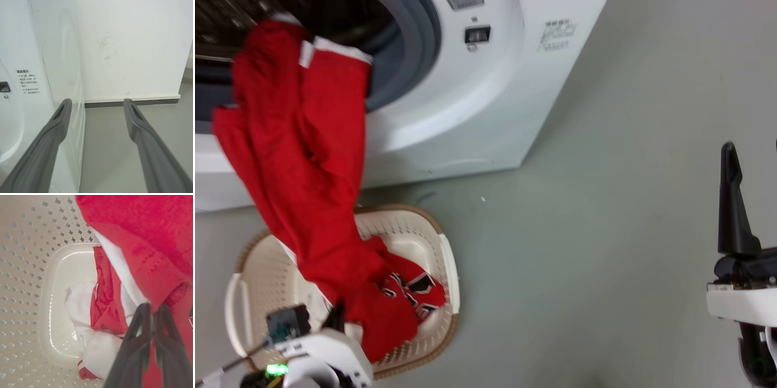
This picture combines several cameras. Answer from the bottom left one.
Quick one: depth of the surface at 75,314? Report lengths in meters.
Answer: It's roughly 0.330 m from the lens.
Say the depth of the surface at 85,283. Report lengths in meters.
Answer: It's 0.336 m away.
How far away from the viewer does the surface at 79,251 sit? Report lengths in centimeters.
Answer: That's 34.8 cm.
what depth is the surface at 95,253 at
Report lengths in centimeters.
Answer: It's roughly 33.5 cm from the lens.
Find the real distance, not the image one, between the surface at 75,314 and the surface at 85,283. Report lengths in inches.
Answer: ~1.9 in
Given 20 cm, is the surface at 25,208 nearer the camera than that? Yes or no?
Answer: No.
